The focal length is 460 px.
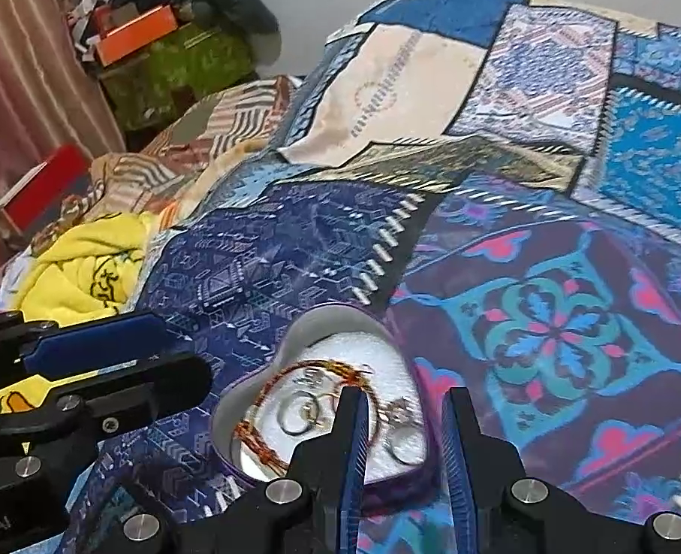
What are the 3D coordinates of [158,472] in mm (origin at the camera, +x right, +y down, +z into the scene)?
(-102, 105, 225)

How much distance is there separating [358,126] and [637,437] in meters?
0.47

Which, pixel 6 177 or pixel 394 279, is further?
pixel 6 177

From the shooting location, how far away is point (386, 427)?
0.641 feet

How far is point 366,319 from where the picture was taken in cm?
23.2

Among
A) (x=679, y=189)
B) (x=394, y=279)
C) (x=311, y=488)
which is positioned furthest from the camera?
(x=679, y=189)

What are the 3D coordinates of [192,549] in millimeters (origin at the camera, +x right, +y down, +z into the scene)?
(-27, 47, 68)

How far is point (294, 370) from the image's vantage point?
22.2 centimetres

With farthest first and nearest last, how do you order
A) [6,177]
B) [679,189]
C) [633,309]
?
[6,177] > [679,189] > [633,309]

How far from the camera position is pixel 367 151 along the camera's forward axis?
0.50 metres

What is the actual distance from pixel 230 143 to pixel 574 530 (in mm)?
996

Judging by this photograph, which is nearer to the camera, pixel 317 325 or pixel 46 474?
pixel 46 474

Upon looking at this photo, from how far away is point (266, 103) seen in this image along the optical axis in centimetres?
100.9

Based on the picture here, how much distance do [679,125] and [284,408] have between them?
527 mm

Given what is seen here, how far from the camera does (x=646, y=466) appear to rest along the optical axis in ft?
0.53

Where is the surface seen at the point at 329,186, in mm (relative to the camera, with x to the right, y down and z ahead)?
(-9, -66, 334)

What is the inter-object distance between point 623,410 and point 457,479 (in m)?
0.14

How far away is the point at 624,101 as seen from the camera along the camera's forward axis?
0.45 m

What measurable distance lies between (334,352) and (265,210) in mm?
152

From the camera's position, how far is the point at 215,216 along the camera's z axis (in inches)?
14.77

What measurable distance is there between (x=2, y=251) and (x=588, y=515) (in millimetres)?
1894

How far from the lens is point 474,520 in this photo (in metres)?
0.07

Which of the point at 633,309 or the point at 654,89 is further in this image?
the point at 654,89
